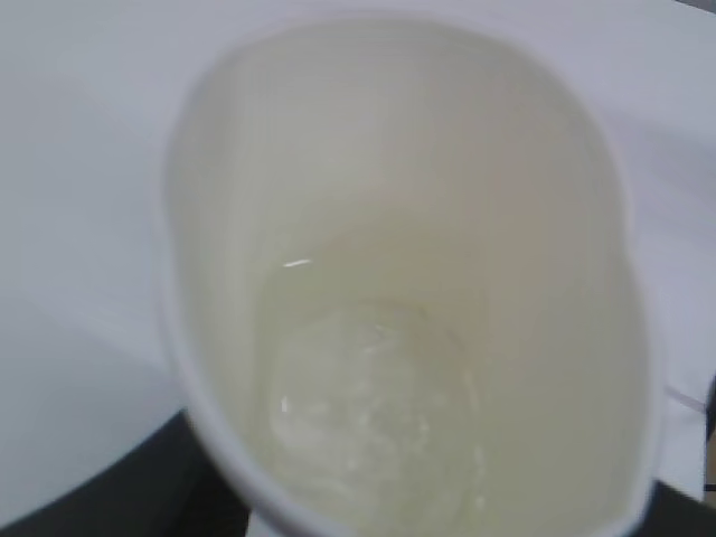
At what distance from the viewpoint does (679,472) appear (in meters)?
0.241

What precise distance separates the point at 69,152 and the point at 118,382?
0.153 m

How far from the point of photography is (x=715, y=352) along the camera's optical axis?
28.5 centimetres

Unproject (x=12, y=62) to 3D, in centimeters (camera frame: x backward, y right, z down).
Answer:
(-36.5, -22.7, -12.4)

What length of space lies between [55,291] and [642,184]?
1.151 feet

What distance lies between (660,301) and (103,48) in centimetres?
39.0

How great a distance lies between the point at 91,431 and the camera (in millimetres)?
225

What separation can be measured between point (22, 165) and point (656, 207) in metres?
0.378

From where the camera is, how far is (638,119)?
411 mm

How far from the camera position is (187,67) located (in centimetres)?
38.5

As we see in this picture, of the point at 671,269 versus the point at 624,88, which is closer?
the point at 671,269

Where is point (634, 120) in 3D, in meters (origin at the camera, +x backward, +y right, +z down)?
(-0.409, 0.204, -0.096)

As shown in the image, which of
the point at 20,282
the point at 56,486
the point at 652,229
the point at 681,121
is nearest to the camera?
the point at 56,486

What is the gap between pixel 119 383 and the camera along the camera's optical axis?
239 mm

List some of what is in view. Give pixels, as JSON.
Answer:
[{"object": "cup", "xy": [414, 281]}]

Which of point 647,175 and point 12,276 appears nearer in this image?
point 12,276

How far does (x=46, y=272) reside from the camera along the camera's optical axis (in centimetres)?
26.9

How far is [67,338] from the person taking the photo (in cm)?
24.9
